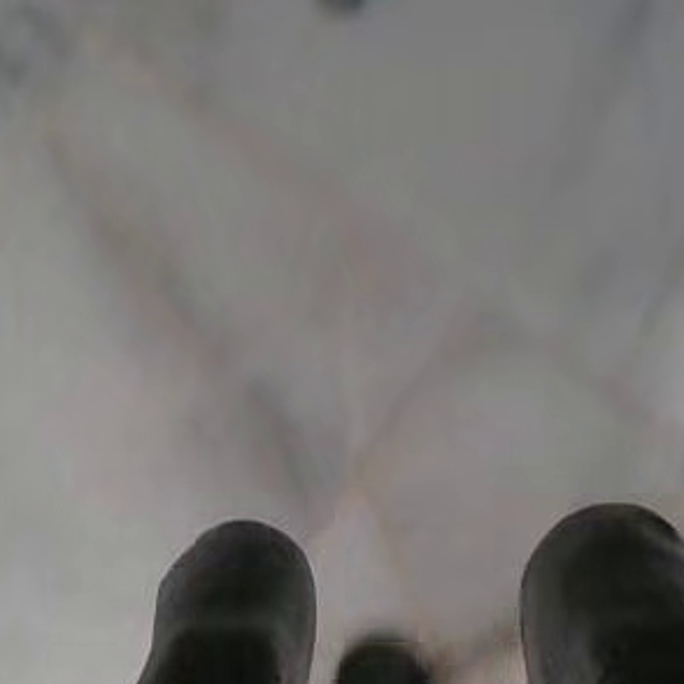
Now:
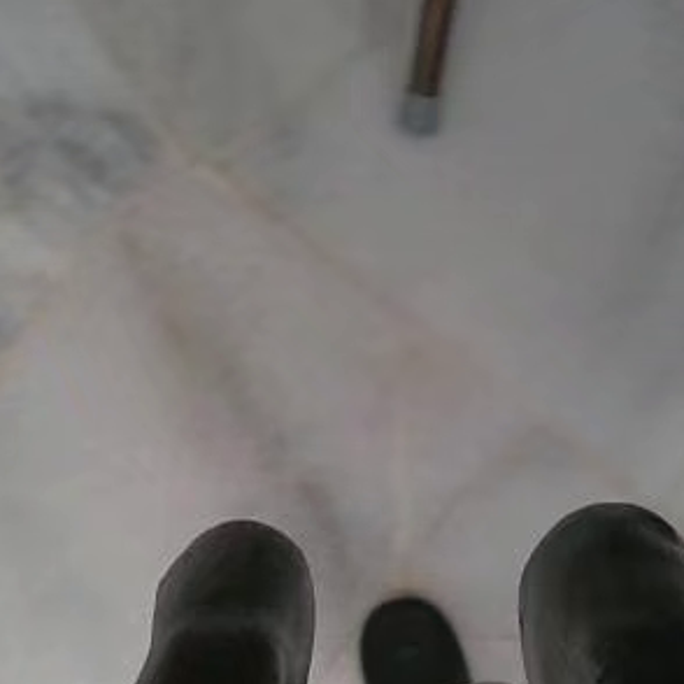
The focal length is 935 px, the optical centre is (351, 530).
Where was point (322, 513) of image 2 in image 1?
[274, 414]
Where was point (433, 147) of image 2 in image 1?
[361, 25]
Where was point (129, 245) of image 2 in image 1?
[53, 149]
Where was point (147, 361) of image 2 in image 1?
[82, 270]
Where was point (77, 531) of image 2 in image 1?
[26, 451]
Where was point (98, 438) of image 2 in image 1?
[39, 353]
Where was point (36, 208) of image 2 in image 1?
out of view
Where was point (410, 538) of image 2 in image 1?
[365, 433]
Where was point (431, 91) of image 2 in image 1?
out of view
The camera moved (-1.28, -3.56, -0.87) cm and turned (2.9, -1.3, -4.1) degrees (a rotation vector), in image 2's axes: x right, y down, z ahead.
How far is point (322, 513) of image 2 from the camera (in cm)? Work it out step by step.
Same point in image 1: (274, 414)
Lens distortion: small
With the camera's turn undone = (274, 414) rotated by (-2.9, 1.3, 4.1) degrees = (302, 457)
Parallax in y = 457 - 513 = -56 px
Pixels from centre = 457 - 530 = -73 px
Depth = (focal length · move down - pixels from centre · move ahead) / parallax = (935 · (-3.56) - (-73) · (-0.87)) / (-56) = (-3328.6 - 63.51) / (-56) = -3392.11 / (-56) = 60.6 cm
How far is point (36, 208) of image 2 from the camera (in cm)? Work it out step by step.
Same point in image 1: out of view, so can't triangulate
Depth ≈ 59.8 cm
